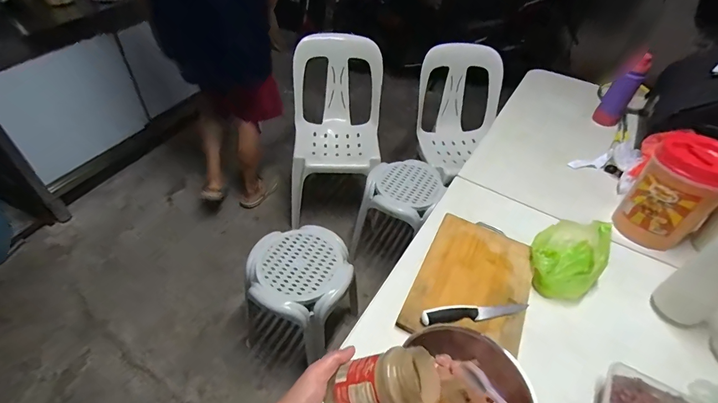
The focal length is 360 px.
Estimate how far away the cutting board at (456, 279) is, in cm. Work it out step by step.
Edge pixels: (406, 297), (524, 322)
Actual size ≈ 24.9 cm
Size in pixels = √((524 − 406)² + (322 − 297)²) = 121 px
Distance = focal length × actual size ÷ size in pixels = 360 × 24.9 ÷ 121 = 74.1 cm
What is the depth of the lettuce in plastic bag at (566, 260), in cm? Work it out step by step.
Edge pixels: (530, 258), (609, 258)
Actual size ≈ 16.9 cm
Size in pixels = 609 − 530 = 79 px
Distance = focal length × actual size ÷ size in pixels = 360 × 16.9 ÷ 79 = 77.0 cm
